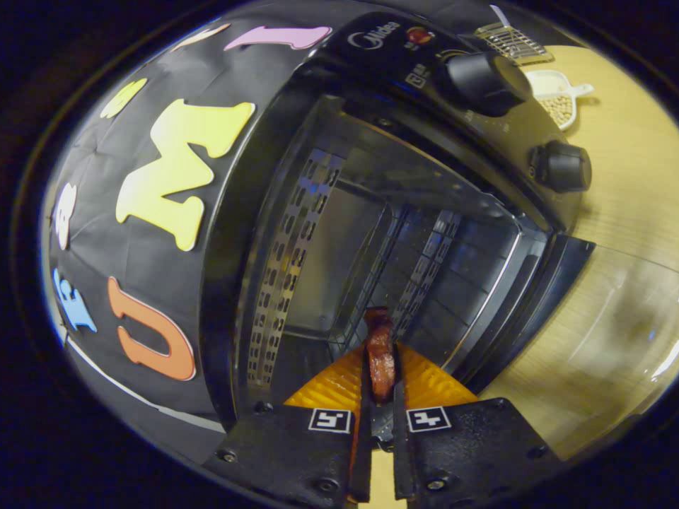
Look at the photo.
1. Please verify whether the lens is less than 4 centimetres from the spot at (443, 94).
No.
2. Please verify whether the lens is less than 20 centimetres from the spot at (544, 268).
Yes.
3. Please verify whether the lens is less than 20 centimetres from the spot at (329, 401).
Yes.
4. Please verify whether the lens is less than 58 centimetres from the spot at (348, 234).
Yes.
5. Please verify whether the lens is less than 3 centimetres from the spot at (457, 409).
No.
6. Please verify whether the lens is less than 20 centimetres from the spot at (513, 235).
Yes.
